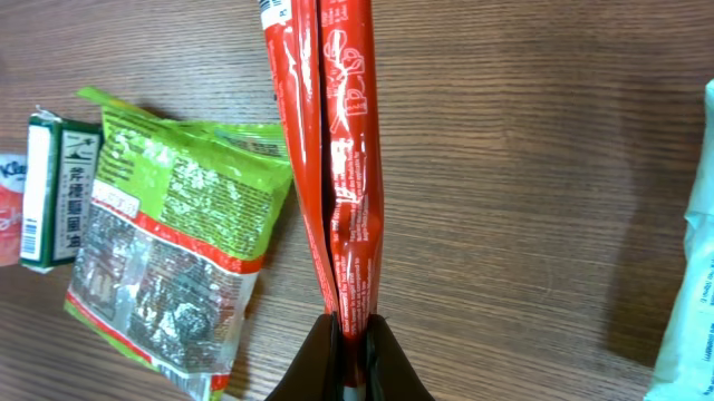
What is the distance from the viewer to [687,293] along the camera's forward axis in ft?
0.425

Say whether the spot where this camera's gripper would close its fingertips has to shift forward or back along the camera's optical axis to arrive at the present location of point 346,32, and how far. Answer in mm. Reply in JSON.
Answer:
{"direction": "back", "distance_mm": 23}

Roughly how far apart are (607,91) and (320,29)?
0.467ft

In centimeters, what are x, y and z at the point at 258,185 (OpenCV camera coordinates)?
(-4.9, -0.7, 18.8)

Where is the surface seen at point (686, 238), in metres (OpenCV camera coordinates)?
(0.130, 0.015, 0.139)

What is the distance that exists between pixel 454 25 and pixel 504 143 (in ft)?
0.203

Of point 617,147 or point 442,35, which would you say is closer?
point 617,147

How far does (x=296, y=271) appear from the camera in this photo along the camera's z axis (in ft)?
0.671

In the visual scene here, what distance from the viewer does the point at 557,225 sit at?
162 millimetres

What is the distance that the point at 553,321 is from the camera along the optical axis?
0.164 meters

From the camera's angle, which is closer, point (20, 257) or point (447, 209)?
point (447, 209)

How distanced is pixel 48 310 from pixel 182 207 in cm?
17.4

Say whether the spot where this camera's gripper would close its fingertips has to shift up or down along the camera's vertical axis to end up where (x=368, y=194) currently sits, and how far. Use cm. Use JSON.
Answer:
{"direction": "up", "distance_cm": 3.6}

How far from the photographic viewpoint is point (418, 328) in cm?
18.4

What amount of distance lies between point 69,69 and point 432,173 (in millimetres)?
264

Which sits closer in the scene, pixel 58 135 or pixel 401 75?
pixel 401 75

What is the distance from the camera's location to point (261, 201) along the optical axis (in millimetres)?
188

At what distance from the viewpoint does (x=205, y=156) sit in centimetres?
19.4

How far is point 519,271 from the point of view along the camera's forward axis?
6.62 inches

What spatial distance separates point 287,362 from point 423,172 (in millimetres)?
134

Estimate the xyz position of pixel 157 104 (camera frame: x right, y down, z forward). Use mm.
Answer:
(-125, -61, 230)

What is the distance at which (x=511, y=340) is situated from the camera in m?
0.170

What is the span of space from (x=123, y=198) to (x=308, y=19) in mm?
194

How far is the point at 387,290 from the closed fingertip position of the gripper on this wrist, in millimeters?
96

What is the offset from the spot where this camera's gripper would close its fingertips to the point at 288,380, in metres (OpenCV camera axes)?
(-0.011, -0.004, -0.033)
